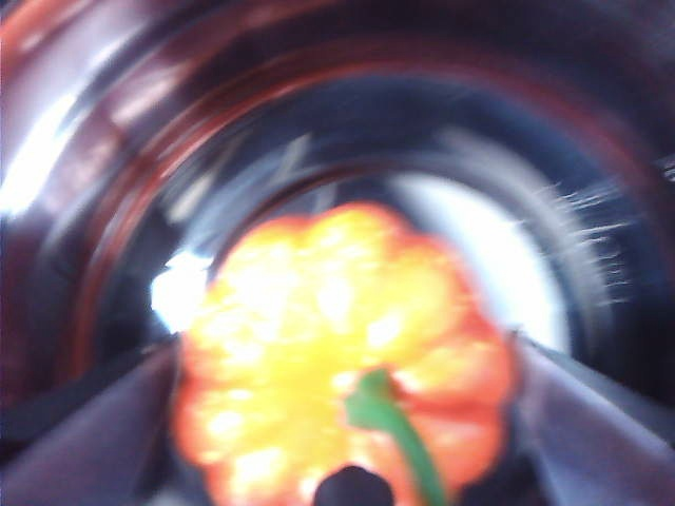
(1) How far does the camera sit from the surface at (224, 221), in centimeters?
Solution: Roughly 16 centimeters.
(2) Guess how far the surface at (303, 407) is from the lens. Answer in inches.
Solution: About 4 inches from the camera.
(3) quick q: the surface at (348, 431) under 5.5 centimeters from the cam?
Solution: no
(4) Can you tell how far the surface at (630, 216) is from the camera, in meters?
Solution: 0.15 meters or so.
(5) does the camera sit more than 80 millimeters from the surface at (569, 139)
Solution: yes
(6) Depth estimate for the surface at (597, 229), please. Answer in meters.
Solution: Approximately 0.16 meters.
